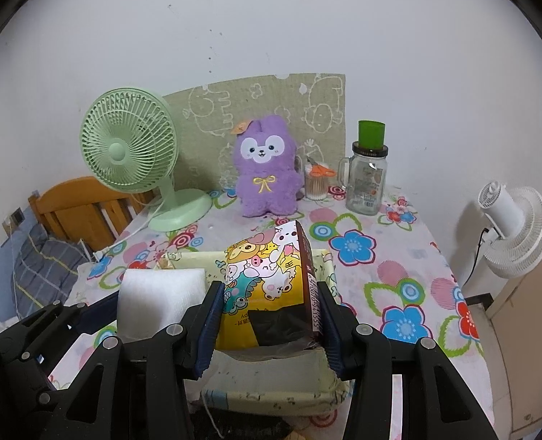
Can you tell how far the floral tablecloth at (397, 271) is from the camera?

30.3 centimetres

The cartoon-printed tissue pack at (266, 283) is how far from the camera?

10.6 centimetres

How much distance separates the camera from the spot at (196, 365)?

6.2 centimetres

